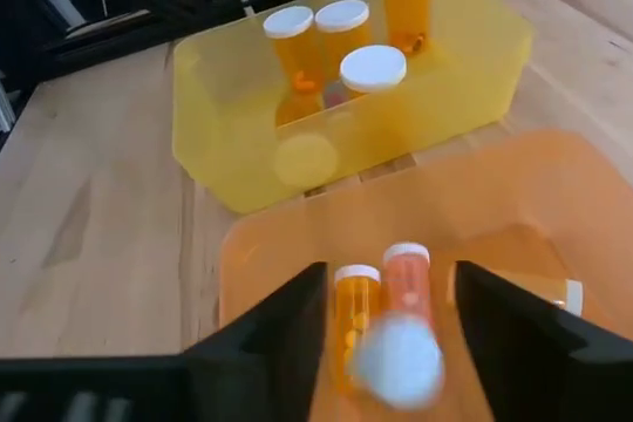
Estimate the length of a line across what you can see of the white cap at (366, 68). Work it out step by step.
True span ≈ 4.3 cm
Endpoints: (340, 68), (406, 68)
Span in the image = 406 - 340 = 66 px
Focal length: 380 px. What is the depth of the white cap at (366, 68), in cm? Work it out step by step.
Depth = focal length * true span / span in the image = 380 * 4.3 / 66 = 24.8 cm
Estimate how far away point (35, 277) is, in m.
0.280
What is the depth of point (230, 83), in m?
0.369
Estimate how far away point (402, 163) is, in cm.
28.2
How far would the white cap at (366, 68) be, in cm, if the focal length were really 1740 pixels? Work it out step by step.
Depth = focal length * true span / span in the image = 1740 * 4.3 / 66 = 113.4 cm
